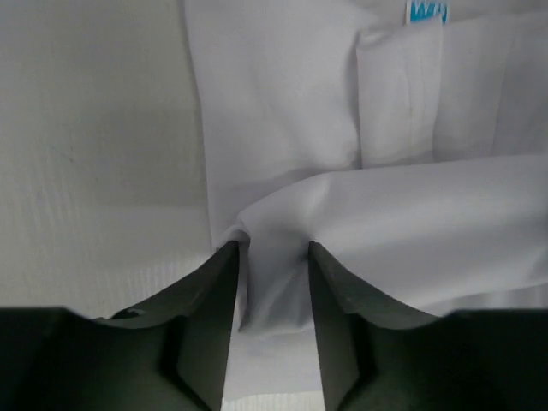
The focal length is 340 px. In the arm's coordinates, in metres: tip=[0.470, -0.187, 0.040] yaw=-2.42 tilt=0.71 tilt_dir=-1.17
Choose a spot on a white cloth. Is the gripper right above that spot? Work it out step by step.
White cloth: at (276, 76)
Spot straight below the gripper: (272, 249)
Gap right in the picture ≈ 0.009 m
Gap up in the picture ≈ 0.076 m
Picture right, in the arm's axes = (cos(yaw), sin(yaw)) = (cos(-2.42), sin(-2.42)) = (-0.751, -0.661)
Picture up, in the arm's axes = (-sin(yaw), cos(yaw)) = (0.661, -0.751)
Move = gap right * picture right + gap up * picture up = 0.009 * (-0.751, -0.661) + 0.076 * (0.661, -0.751) = (0.043, -0.063) m
Target = tip + move = (0.470, -0.187) + (0.043, -0.063) = (0.513, -0.250) m
Distance to move = sqrt(0.043^2 + (-0.063)^2) = 0.076 m
Lined up (within 0.02 m)? 0.076 >= 0.02, so no
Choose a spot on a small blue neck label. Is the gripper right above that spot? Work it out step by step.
Small blue neck label: at (415, 13)
Spot straight below the gripper: (272, 249)
Gap right in the picture ≈ 0.080 m
Gap up in the picture ≈ 0.109 m
Picture right, in the arm's axes = (cos(yaw), sin(yaw)) = (cos(-2.42), sin(-2.42)) = (-0.751, -0.661)
Picture up, in the arm's axes = (-sin(yaw), cos(yaw)) = (0.661, -0.751)
Move = gap right * picture right + gap up * picture up = 0.080 * (-0.751, -0.661) + 0.109 * (0.661, -0.751) = (0.012, -0.135) m
Target = tip + move = (0.470, -0.187) + (0.012, -0.135) = (0.482, -0.322) m
Distance to move = sqrt(0.012^2 + (-0.135)^2) = 0.136 m
Lined up (within 0.02 m)? 0.136 >= 0.02, so no
